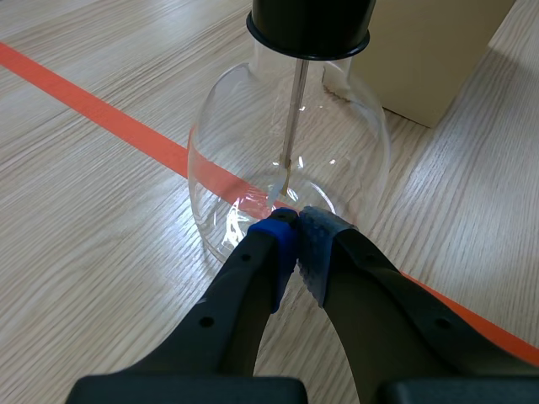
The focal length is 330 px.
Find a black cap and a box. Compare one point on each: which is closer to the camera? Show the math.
Black cap: pixel (309, 26), depth ≈ 9.1 cm
Box: pixel (422, 50), depth ≈ 22.4 cm
Depths: 9.1 < 22.4
Answer: black cap
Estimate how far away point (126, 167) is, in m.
0.22
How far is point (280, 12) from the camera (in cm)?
9.1
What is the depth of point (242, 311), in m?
0.07
